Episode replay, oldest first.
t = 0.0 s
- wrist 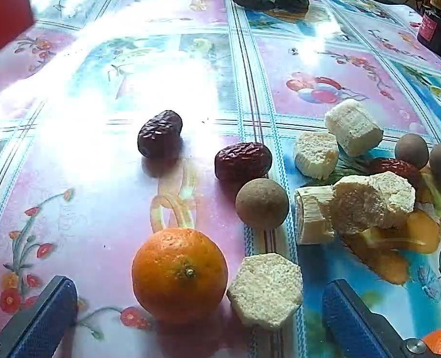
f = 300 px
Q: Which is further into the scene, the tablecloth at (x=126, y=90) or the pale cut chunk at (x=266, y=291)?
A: The tablecloth.
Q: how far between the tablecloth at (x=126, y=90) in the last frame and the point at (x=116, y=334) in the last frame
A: 0.157 meters.
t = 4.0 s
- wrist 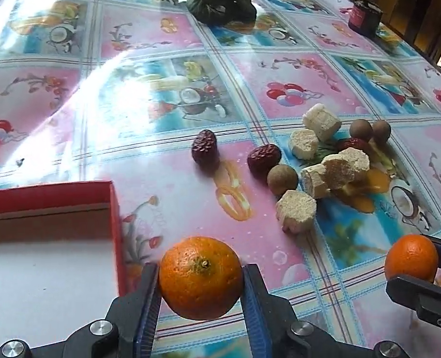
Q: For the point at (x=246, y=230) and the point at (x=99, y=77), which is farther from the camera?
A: The point at (x=99, y=77).
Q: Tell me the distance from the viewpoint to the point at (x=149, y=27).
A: 0.368 meters.
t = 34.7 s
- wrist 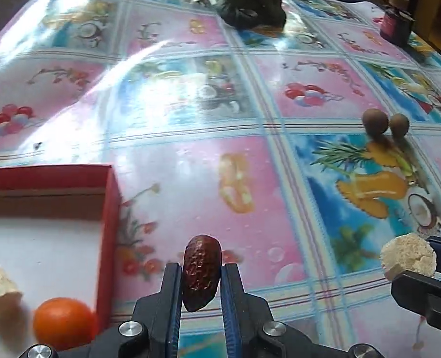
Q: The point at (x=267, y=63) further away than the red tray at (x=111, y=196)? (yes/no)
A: Yes.
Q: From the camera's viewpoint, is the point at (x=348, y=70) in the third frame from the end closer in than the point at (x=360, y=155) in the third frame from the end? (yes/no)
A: No.
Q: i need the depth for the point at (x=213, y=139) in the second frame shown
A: 0.225 meters.
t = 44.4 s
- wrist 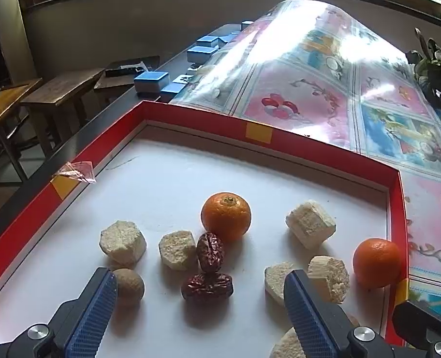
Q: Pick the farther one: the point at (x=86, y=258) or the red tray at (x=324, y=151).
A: The red tray at (x=324, y=151).
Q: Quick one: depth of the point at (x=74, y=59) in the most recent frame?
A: 1.537 meters.
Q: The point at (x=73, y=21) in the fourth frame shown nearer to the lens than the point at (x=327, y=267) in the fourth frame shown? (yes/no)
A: No.
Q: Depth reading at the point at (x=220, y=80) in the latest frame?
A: 0.358 meters.
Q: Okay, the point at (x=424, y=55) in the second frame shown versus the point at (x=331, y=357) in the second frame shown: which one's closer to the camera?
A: The point at (x=331, y=357) in the second frame shown.
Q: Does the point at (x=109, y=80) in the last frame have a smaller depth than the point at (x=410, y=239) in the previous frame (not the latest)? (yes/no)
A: No.
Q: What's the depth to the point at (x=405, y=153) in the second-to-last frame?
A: 0.243 meters.
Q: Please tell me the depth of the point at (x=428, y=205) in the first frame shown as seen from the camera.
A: 0.147 meters.
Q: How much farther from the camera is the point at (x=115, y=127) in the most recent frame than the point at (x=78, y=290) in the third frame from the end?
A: 0.108 meters.
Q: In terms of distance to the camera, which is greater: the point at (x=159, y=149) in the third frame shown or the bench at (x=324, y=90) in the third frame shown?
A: The bench at (x=324, y=90) in the third frame shown.
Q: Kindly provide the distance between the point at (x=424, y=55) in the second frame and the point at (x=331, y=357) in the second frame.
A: 0.606 meters.
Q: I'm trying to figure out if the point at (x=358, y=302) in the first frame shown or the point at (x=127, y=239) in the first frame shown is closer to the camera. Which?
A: The point at (x=358, y=302) in the first frame shown.
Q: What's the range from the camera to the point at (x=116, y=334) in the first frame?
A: 0.096 meters.
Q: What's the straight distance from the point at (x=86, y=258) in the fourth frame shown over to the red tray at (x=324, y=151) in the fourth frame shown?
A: 0.214 meters.
